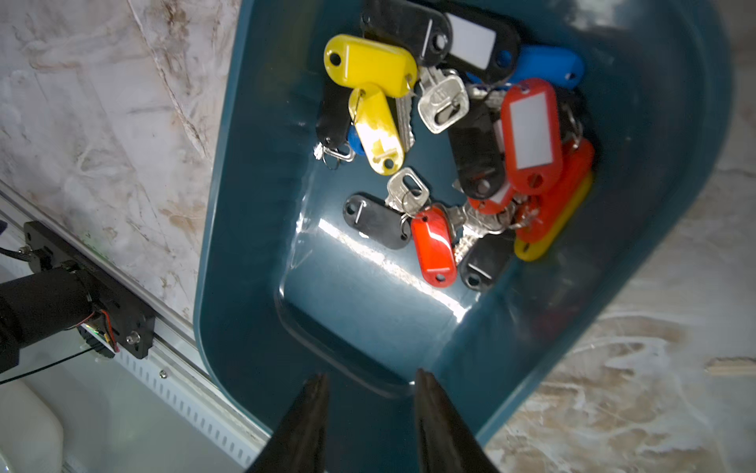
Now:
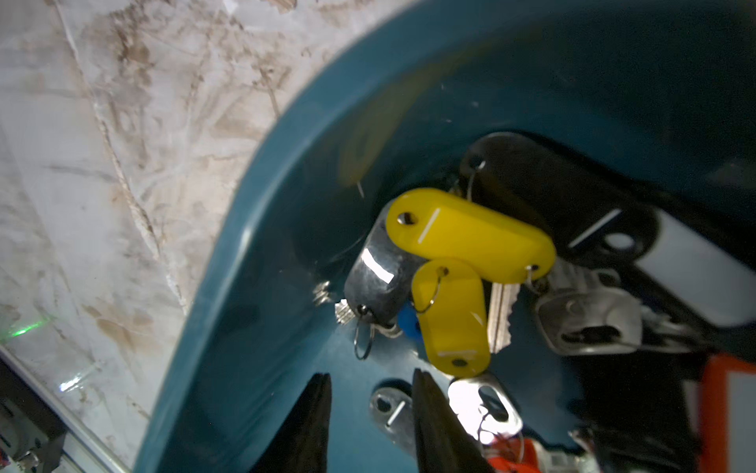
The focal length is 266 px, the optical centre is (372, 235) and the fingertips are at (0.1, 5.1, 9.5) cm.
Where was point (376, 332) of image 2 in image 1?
[340, 158]
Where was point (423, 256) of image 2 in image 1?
[350, 87]
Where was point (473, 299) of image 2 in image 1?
[382, 108]
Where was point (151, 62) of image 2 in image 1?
[187, 20]
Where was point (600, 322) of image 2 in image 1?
[449, 102]
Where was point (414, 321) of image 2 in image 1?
[359, 143]
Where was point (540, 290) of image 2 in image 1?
[418, 93]
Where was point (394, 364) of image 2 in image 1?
[354, 181]
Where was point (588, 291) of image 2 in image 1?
[439, 84]
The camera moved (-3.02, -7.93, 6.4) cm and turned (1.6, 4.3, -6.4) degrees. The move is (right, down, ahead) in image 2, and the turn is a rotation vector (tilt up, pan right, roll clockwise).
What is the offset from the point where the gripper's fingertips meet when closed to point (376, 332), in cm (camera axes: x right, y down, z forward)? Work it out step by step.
In image 1: (340, 158)
Lens distortion: small, but non-square pixels can throw off triangulation
Depth ≈ 10.8 cm
Right of the camera ≈ 0.2 cm
Down from the camera ≈ 3.7 cm
Offset = (right, down, depth) - fingertips = (0.2, 3.7, 10.8) - (0.1, 5.1, 9.5) = (0.1, -1.4, 1.3) cm
If I closed now, would that point be between the fingertips? no
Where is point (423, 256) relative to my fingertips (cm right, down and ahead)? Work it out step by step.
In image 1: (350, 87)
Lens distortion: small, but non-square pixels can throw off triangulation
Depth ≈ 8.1 cm
Right of the camera = (x - centre x) * depth / focal length = (423 - 372) * 8.1 / 266 = 1.6 cm
Down from the camera = (y - centre y) * depth / focal length = (256 - 235) * 8.1 / 266 = 0.6 cm
Offset = (right, down, depth) - fingertips = (1.6, 0.6, 8.1) - (0.1, 5.1, 9.5) = (1.5, -4.5, -1.4) cm
If I closed now, would that point be between the fingertips? no
